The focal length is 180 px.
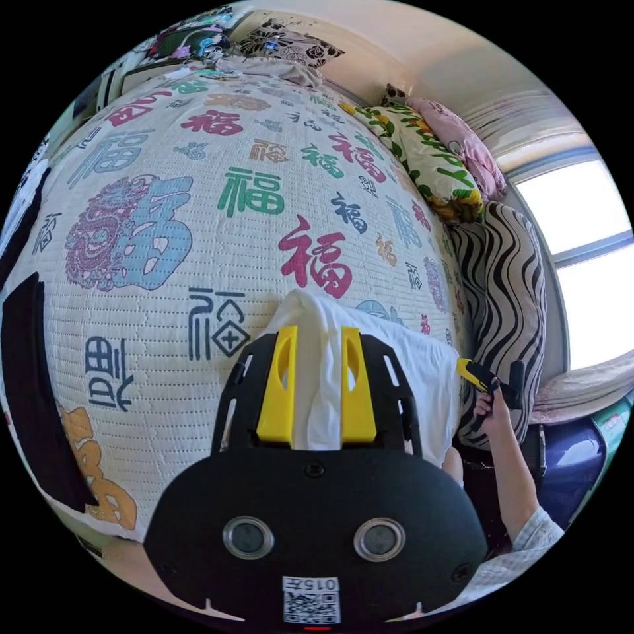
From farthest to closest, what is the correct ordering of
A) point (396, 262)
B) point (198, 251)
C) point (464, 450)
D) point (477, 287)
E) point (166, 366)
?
point (477, 287), point (464, 450), point (396, 262), point (198, 251), point (166, 366)

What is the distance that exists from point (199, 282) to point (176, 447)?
0.686ft

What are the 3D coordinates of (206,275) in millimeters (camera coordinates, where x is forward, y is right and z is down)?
(208, -146, -62)

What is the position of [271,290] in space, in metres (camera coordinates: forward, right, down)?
(0.252, -0.067, -0.047)

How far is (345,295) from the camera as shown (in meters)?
0.318

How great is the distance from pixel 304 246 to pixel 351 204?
20.3 cm

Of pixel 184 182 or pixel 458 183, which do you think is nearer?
pixel 184 182

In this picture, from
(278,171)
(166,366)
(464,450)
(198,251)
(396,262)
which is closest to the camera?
(166,366)

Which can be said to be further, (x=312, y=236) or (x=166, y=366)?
(x=312, y=236)

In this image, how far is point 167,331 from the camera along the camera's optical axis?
0.567 ft

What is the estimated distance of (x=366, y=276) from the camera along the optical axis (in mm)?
358

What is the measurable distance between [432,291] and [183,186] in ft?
2.276

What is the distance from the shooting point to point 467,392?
24.35 inches

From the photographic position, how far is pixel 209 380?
192 mm

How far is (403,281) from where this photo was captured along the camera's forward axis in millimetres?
439

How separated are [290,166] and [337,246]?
0.709 feet

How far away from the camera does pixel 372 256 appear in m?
0.383

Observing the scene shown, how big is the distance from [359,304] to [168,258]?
0.310 m

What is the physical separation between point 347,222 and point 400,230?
9.78 inches

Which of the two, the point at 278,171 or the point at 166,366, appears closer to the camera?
the point at 166,366

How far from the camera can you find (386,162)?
2.131 feet

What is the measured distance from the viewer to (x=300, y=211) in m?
0.301

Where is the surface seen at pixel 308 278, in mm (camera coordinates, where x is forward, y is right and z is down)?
(286, -18, -71)
